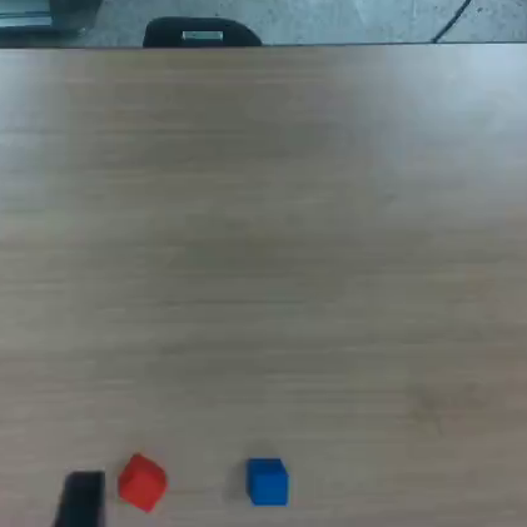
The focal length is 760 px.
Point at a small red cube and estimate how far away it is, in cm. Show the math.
Position in the image: (142, 482)
Edge pixels: (123, 470), (162, 495)
Apparent size = sqrt((162 - 123)^2 + (495 - 470)^2) = 46 px
Actual size ≈ 3.4 cm
Distance from the camera = focal length * actual size / apparent size = 760 * 3.4 / 46 = 56.2 cm
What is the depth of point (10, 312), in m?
0.54
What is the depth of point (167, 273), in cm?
55.4
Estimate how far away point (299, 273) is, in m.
0.57
